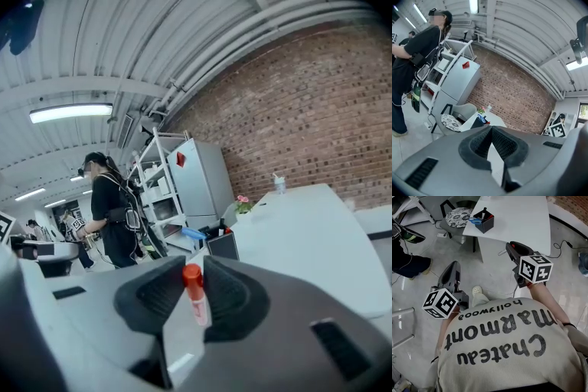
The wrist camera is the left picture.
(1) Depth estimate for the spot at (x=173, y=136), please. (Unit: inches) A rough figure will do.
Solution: 68 inches
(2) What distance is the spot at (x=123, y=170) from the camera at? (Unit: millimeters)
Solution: 4426 millimeters
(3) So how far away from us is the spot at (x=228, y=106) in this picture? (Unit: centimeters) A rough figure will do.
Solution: 134 centimeters
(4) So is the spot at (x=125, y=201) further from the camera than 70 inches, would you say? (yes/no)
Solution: no
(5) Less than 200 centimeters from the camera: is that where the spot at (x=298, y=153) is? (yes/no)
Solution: yes
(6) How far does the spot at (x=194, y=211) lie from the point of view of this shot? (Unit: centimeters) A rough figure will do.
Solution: 142 centimeters
